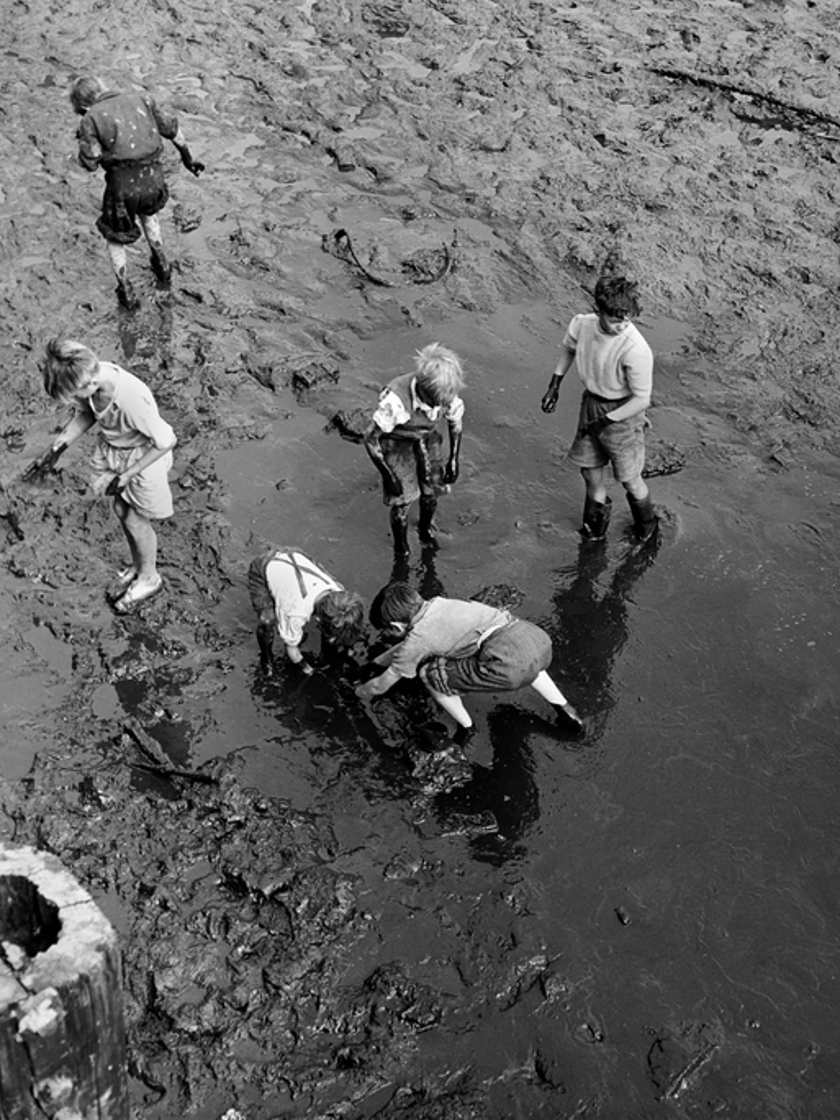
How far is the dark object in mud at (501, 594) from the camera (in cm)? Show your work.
Edges: (476, 592), (521, 605)
Physical span ≈ 26.9 cm
Span in pixels = √((521 − 476)² + (605 − 592)²) = 47 px
Focal length ≈ 1280 px
Depth = focal length × physical span ÷ span in pixels = 1280 × 26.9 ÷ 47 = 732.6 cm
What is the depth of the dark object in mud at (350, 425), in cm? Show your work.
Edges: (328, 421), (372, 421)
Physical span ≈ 27.6 cm
Span in pixels = 372 − 328 = 44 px
Depth = focal length × physical span ÷ span in pixels = 1280 × 27.6 ÷ 44 = 802.9 cm
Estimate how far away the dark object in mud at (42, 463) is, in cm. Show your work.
Edges: (24, 481), (68, 447)
Physical span ≈ 27.8 cm
Span in pixels = √((68 − 24)² + (481 − 447)²) = 56 px
Depth = focal length × physical span ÷ span in pixels = 1280 × 27.8 ÷ 56 = 635.4 cm
